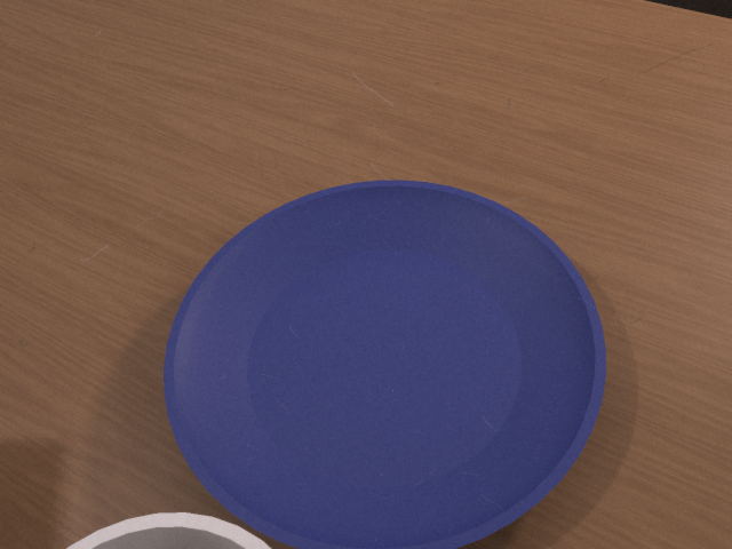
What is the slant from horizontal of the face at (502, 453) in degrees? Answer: 26 degrees
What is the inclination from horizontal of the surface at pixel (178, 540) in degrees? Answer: 90 degrees
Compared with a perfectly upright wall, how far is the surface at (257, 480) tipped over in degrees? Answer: 61 degrees
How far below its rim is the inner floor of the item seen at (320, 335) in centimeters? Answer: 1.3 cm
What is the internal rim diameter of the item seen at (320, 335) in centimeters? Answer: 14.7 cm
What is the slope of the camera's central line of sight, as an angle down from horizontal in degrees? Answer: 52 degrees
